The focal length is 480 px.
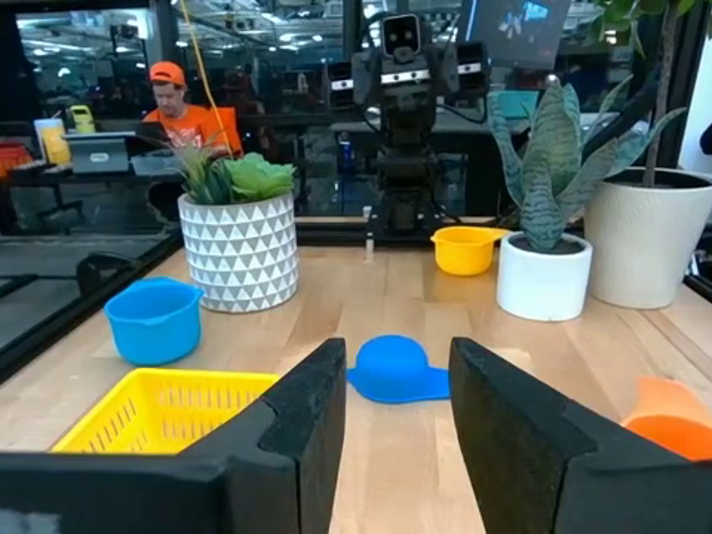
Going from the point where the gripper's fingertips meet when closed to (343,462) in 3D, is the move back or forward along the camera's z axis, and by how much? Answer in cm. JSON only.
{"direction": "forward", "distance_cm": 21.8}

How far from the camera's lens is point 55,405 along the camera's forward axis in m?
0.391

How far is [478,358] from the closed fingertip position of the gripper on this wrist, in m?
0.022

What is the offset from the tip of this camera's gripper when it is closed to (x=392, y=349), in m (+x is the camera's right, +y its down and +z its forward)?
(0.022, 0.050, 0.298)

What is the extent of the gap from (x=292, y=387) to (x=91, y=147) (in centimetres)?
219.2

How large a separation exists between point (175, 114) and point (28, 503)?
9.023ft

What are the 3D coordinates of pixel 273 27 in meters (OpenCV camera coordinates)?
(-0.539, -1.565, 3.134)

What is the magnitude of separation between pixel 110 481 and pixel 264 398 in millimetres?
39

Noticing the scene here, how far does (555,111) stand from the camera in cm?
43.9

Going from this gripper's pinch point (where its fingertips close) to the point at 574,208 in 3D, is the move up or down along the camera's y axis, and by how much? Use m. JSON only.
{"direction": "up", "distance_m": 0.080}

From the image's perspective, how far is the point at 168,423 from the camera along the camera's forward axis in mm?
338

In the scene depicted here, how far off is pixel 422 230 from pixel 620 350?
361 millimetres

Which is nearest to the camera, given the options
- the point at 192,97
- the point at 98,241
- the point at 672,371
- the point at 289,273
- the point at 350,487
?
the point at 350,487

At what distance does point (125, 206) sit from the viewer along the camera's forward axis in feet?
11.416

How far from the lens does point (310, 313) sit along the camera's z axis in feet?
1.814

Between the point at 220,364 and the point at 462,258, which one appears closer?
the point at 220,364

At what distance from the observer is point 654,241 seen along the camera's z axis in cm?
50.3

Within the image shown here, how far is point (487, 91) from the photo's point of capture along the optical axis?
555 millimetres

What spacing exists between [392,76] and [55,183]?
188.4cm

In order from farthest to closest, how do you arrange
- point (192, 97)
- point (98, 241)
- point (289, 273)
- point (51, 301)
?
point (98, 241)
point (192, 97)
point (51, 301)
point (289, 273)

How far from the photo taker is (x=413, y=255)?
731 millimetres

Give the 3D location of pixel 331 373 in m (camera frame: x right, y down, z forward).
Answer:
(-0.004, 0.019, 0.085)

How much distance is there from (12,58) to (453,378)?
4045mm

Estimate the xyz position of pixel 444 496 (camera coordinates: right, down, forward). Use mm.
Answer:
(55, 143, 298)

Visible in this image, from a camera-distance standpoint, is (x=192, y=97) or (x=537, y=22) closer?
(x=537, y=22)

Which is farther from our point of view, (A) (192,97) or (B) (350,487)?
(A) (192,97)

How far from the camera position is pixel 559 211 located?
1.602ft
